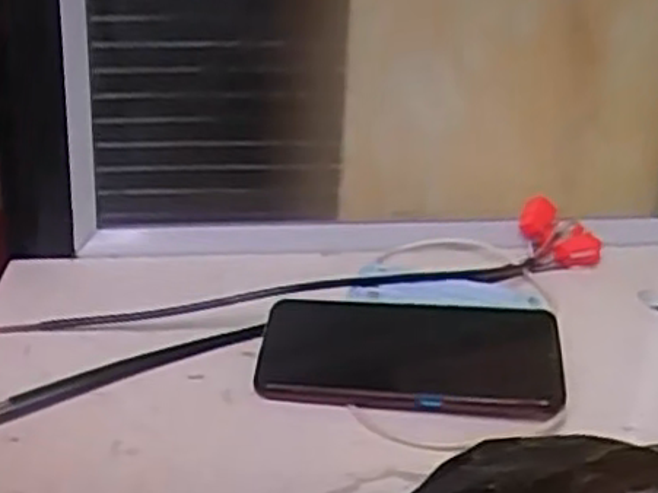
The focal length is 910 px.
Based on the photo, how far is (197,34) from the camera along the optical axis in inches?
24.16

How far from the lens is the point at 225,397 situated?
1.602 feet

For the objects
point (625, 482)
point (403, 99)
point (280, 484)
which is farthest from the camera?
point (403, 99)

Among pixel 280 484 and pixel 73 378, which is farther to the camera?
pixel 73 378

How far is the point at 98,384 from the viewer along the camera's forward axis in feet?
1.625

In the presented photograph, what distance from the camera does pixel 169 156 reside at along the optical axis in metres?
0.657

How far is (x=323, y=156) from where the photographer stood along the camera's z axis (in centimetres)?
67.5

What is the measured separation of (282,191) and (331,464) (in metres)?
0.291

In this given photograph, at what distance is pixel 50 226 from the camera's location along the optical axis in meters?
0.647

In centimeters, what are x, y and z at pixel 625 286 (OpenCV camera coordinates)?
(21.3, 2.9, 67.8)

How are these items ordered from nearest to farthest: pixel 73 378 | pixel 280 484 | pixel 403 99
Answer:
pixel 280 484
pixel 73 378
pixel 403 99

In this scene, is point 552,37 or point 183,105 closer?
point 183,105

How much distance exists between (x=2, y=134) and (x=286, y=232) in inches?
9.47

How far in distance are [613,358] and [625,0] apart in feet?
1.306

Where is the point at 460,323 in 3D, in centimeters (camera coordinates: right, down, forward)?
(7.3, 4.3, 52.0)

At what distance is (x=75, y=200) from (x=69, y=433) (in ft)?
0.726

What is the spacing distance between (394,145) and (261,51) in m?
0.187

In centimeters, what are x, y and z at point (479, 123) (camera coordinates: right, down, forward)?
(12.9, -10.7, 80.1)

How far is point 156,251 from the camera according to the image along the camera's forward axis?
673 mm

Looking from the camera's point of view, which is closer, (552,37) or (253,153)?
(253,153)

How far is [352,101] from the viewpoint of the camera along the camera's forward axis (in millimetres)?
726

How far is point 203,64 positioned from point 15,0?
13.5 cm

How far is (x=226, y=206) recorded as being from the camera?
679 millimetres
